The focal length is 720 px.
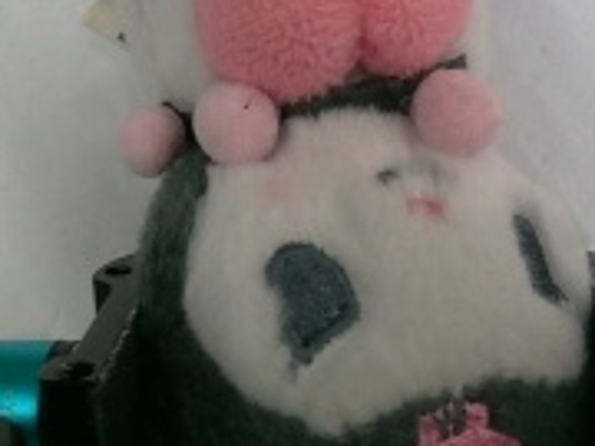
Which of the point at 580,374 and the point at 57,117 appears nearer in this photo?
the point at 580,374

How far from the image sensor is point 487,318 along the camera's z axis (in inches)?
2.46

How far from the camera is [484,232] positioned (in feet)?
0.214

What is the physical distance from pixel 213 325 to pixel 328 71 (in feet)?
0.083

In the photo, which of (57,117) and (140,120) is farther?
(57,117)

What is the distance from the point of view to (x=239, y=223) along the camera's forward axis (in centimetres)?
6.4

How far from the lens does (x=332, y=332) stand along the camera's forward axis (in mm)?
60

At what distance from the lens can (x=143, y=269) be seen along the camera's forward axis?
7.3cm

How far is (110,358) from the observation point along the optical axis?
6.7cm

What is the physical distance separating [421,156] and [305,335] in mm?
20

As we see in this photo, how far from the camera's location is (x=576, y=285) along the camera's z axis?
0.072 meters

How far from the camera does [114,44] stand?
0.133 meters

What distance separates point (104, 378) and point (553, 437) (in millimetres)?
42

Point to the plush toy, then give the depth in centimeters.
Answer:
[358, 308], 6.0 centimeters

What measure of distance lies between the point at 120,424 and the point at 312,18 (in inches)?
1.74

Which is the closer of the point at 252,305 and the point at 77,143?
the point at 252,305

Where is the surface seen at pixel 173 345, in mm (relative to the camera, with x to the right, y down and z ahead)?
(-12, 11, 66)

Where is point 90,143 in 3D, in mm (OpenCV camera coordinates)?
(-38, -14, 131)
